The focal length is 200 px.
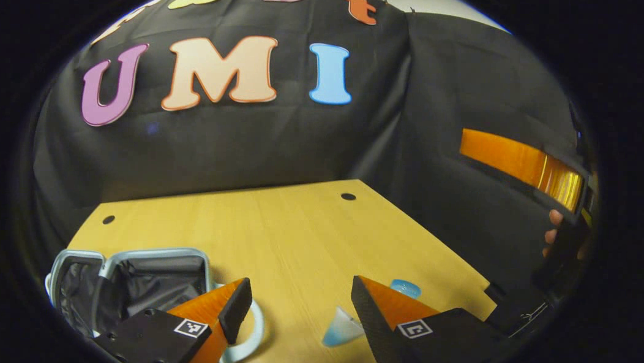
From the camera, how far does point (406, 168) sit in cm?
89.3

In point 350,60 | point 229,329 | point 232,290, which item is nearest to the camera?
point 229,329

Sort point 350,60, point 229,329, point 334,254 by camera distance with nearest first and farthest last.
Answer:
point 229,329 → point 334,254 → point 350,60

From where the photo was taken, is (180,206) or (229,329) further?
(180,206)

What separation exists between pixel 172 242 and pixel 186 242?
0.038 metres

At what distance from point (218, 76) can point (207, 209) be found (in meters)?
0.442

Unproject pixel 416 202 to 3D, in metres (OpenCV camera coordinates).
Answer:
(0.471, 0.104, 0.886)

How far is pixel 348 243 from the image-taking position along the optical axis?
0.440m

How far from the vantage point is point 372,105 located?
744 millimetres

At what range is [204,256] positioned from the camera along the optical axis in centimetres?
26.0

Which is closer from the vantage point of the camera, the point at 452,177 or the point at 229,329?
the point at 229,329

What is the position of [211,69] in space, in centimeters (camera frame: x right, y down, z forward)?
(-29.5, -37.1, 40.2)

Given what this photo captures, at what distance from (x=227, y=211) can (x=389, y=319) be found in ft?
1.710

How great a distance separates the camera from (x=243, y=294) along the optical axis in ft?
0.335

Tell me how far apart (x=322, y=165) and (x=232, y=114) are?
0.396 meters

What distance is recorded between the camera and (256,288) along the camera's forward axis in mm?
283

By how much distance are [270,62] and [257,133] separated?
266 millimetres

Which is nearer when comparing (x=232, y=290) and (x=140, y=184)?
(x=232, y=290)

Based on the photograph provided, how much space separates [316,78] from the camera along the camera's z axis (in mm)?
573

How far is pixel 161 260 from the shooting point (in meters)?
0.225

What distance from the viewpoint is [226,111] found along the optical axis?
0.491m

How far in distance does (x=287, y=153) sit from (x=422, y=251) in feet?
1.772

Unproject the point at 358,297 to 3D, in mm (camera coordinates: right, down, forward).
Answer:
(28, 92, 115)
